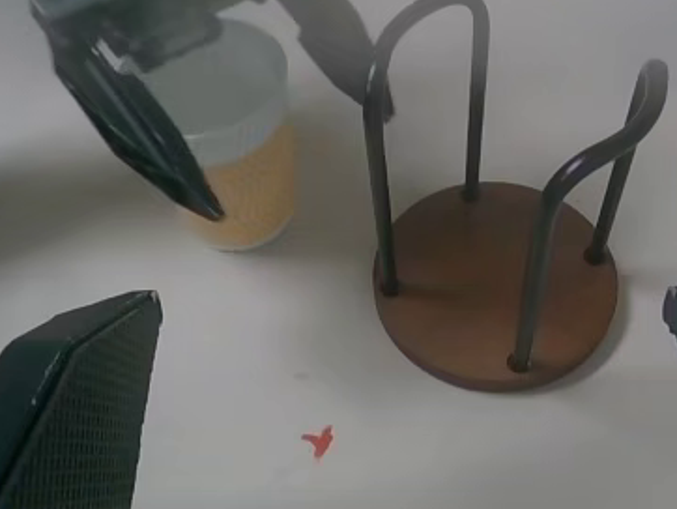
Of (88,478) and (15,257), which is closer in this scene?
(88,478)

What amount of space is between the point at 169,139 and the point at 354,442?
0.419 feet

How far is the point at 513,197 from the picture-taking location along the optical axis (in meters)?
0.33

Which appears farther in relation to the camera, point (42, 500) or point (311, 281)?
point (311, 281)

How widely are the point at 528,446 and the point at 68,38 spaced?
207mm

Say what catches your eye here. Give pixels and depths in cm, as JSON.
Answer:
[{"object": "cup", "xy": [238, 152], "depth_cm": 28.3}]

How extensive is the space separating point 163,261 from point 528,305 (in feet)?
0.52

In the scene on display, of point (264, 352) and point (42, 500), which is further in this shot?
point (264, 352)

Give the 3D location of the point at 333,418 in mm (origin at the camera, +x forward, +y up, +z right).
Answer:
(280, -62, -2)

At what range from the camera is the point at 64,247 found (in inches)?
13.39

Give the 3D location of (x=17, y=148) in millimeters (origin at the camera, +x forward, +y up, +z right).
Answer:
(379, 54, -164)

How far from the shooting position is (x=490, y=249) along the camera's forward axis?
312mm

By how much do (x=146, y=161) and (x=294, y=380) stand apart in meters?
0.10

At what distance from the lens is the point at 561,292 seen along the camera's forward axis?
0.30m

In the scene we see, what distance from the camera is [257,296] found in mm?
313

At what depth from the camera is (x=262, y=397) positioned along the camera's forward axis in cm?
28.6

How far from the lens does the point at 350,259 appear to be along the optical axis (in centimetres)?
32.0

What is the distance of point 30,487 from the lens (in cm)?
6.5
